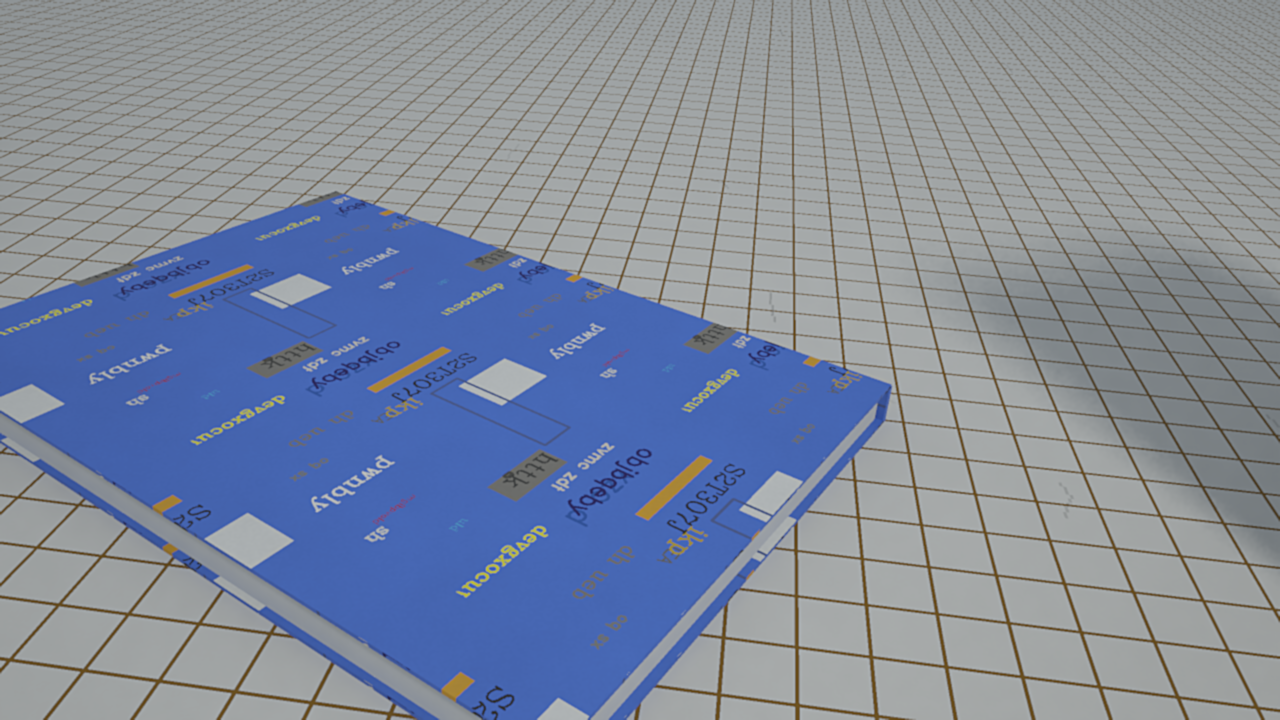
Is the point at 692,158 at a shallower depth than the point at 63,280? -> no
What's the spatial distance between the point at 441,425 and the point at 151,293 in cm? A rough figure will do. Use a full sentence. -> A string stretched from the point at 441,425 to the point at 151,293 would measure 10 cm.
Which one is closer up, the point at 151,293 or the point at 441,425? Use a full sentence. -> In this photo, of the point at 151,293 and the point at 441,425, the one closer to the camera is the point at 441,425.
